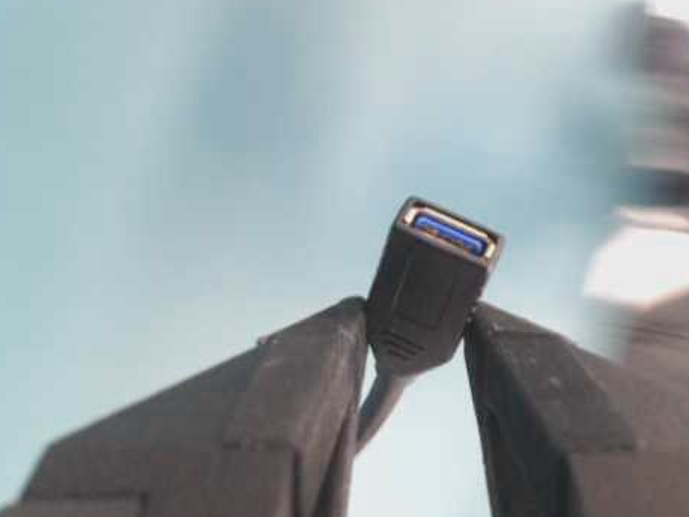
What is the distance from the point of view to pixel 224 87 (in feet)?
1.024

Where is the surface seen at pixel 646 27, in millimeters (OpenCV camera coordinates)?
(143, -109, 449)

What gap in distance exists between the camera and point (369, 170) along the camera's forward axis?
0.345 m

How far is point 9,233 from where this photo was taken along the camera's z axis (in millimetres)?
277

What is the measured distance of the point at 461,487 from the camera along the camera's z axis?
39.5 cm

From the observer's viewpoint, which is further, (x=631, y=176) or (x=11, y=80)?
(x=631, y=176)

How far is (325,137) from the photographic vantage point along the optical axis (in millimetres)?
333

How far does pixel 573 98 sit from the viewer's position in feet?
1.360

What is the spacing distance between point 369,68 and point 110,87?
0.094m

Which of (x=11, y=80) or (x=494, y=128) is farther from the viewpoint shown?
(x=494, y=128)

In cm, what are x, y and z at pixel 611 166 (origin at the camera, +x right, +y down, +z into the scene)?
(12.2, -4.2, 43.5)

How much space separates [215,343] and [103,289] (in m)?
0.042

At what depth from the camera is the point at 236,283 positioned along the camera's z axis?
0.321m

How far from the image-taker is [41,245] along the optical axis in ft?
0.930

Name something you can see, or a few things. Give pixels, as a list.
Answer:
- socket (431, 286)

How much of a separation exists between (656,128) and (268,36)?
0.227 metres

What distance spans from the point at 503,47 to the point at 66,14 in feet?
0.580
